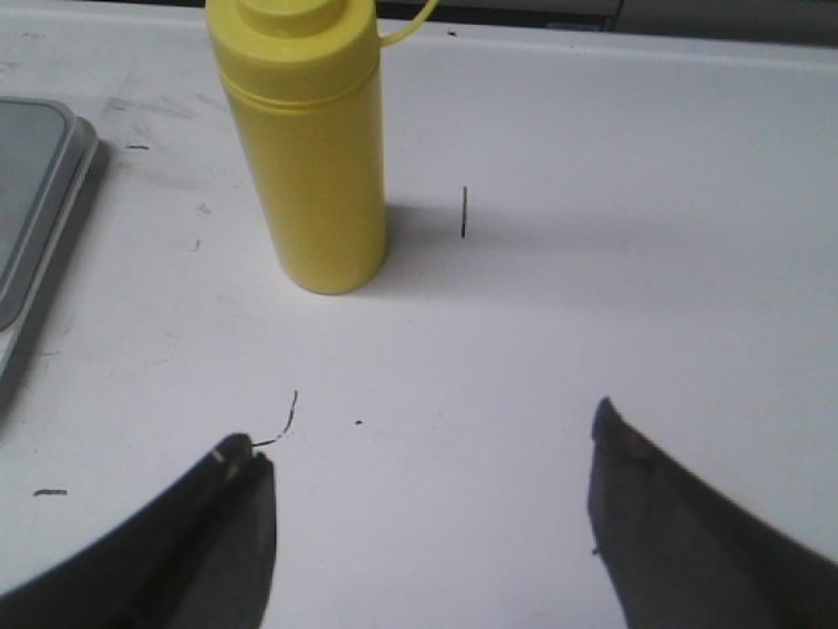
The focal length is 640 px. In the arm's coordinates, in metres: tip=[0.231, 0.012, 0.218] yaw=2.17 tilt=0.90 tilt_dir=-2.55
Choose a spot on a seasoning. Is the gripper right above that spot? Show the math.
Seasoning: pixel (308, 157)
Spot straight below the gripper: (431, 605)
Offset right in the picture ≈ -0.046 m
Offset up in the picture ≈ 0.151 m
Picture right, in the arm's axes = (cos(yaw), sin(yaw)) = (cos(2.17), sin(2.17)) = (-0.564, 0.826)
Picture up, in the arm's axes = (-sin(yaw), cos(yaw)) = (-0.826, -0.564)
Move = offset right · picture right + offset up · picture up = -0.046 · (-0.564, 0.826) + 0.151 · (-0.826, -0.564) = (-0.099, -0.123) m
Goal = tip + move = (0.231, 0.012) + (-0.099, -0.123) = (0.132, -0.111) m
Length of the move = √((-0.099)² + (-0.123)²) = 0.158 m
Lined up (within 0.02 m)? 0.158 ≥ 0.02, so no
